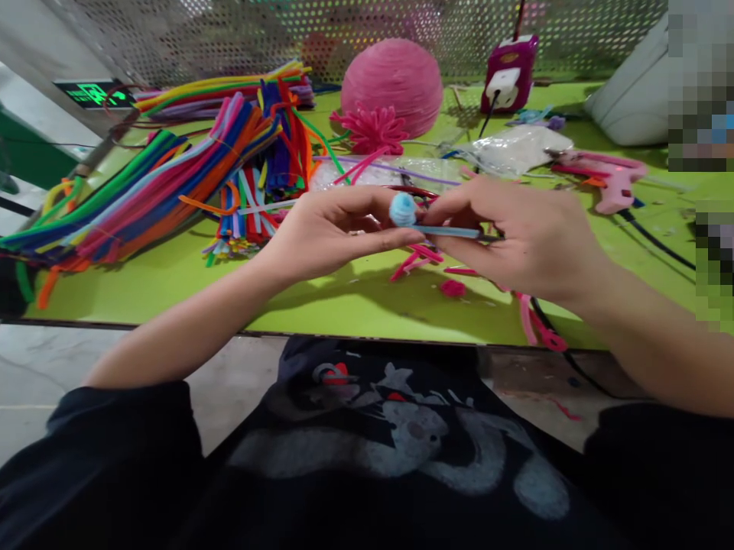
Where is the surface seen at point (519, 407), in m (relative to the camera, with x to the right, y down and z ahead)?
(0.598, 0.697, 0.965)

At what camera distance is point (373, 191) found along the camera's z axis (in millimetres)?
156

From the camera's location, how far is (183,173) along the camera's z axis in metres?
0.278

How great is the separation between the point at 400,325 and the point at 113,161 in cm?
60.2

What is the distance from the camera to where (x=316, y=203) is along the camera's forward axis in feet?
0.500

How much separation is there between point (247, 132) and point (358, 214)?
0.234m

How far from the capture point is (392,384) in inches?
11.40

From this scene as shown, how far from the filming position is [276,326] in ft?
0.810

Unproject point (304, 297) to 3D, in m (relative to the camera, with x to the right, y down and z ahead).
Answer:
(-0.070, 0.033, 0.262)

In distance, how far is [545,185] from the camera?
0.345 meters

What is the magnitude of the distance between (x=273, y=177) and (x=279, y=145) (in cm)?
7.7

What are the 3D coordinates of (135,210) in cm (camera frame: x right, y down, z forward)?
(-26.9, -9.8, 26.8)

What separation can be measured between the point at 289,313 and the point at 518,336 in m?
0.232

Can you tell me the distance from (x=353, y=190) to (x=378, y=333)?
17.6 centimetres

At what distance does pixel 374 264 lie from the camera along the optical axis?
0.926 ft

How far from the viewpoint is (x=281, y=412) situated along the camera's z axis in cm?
20.3

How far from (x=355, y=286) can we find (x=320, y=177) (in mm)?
217

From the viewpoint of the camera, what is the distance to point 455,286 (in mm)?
258
